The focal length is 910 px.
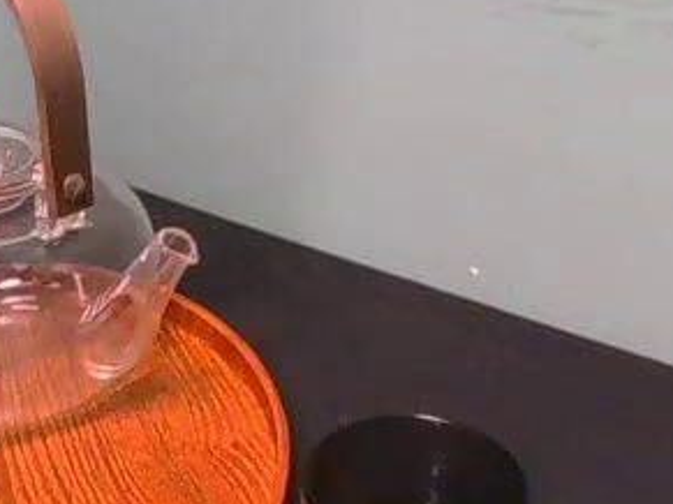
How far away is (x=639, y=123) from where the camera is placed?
16.50 inches

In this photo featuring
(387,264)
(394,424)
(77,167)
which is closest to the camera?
(394,424)

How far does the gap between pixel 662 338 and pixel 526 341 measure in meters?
0.07

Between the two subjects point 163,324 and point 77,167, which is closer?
point 77,167

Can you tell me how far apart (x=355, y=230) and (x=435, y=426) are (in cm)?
26.4

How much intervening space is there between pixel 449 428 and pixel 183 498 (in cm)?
10.5

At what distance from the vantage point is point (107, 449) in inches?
13.73

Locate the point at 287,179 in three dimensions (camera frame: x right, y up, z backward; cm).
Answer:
(-2.7, 4.1, -55.2)

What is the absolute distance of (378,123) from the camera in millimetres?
504

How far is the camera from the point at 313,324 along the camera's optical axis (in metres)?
0.46

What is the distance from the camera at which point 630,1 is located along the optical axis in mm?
407

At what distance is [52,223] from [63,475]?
0.09 metres

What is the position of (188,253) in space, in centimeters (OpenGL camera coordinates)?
(-5.1, -0.1, -32.8)

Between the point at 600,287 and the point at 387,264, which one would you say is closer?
the point at 600,287

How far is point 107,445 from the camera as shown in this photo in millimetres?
351

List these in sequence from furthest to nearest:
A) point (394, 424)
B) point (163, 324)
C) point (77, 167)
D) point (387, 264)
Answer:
point (387, 264) > point (163, 324) > point (77, 167) > point (394, 424)

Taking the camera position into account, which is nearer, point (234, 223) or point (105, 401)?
point (105, 401)

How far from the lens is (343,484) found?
0.28 metres

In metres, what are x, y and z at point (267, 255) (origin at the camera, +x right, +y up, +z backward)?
(-0.038, -0.003, -0.530)

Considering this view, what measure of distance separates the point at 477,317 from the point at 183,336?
0.15m

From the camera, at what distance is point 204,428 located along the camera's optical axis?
36.3 centimetres

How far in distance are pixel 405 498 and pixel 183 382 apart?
0.447ft

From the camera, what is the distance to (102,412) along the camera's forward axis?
37.1 cm
